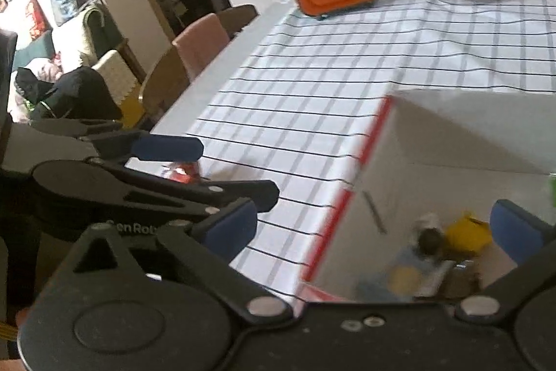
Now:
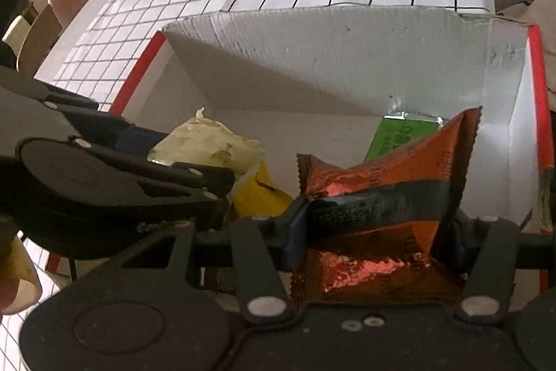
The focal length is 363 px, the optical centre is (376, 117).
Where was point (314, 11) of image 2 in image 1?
[528, 97]
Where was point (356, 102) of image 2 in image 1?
[534, 163]
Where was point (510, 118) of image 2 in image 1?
out of view
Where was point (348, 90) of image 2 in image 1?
[532, 154]
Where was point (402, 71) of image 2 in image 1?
out of view
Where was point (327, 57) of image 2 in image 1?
[526, 130]
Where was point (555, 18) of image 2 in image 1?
out of view
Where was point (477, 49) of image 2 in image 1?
out of view
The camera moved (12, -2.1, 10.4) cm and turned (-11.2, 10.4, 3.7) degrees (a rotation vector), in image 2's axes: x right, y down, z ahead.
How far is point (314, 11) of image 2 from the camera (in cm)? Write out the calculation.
Match in image 1: (528, 97)
Lens distortion: too large to triangulate
Estimated depth ≈ 22.3 cm
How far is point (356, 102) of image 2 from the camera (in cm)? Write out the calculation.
Match in image 1: (534, 163)
Lens distortion: too large to triangulate
Estimated depth ≈ 28.8 cm
